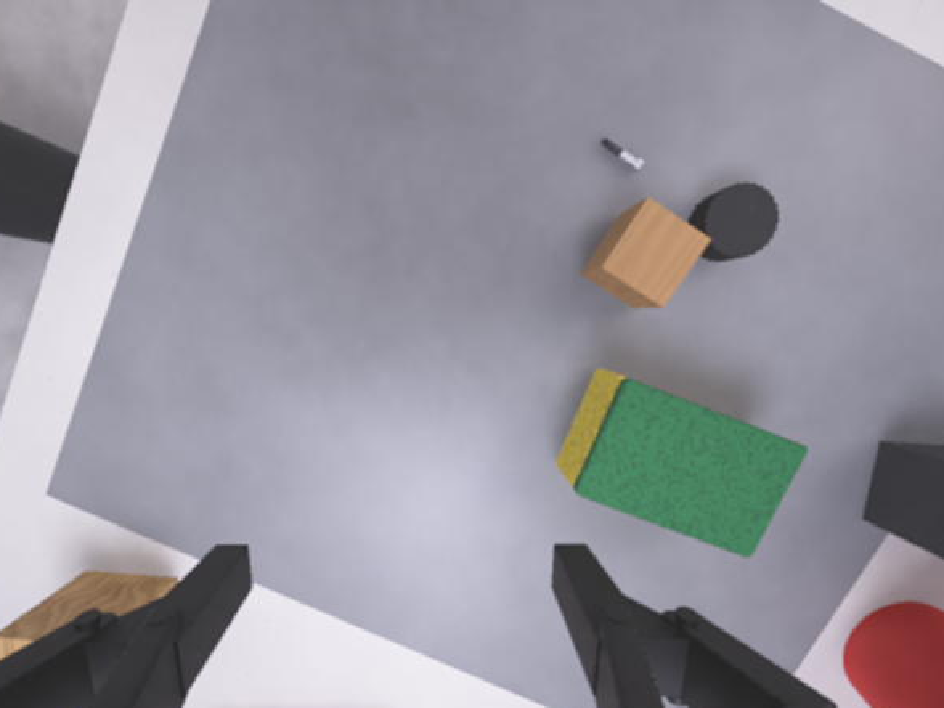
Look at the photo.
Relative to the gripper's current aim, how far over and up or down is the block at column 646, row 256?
right: 0.098 m, up: 0.091 m
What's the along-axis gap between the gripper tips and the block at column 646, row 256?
0.080 m
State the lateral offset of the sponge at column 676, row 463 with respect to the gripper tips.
right: 0.113 m
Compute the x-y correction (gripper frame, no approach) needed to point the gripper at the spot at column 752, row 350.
right: 0.169 m, up: 0.047 m
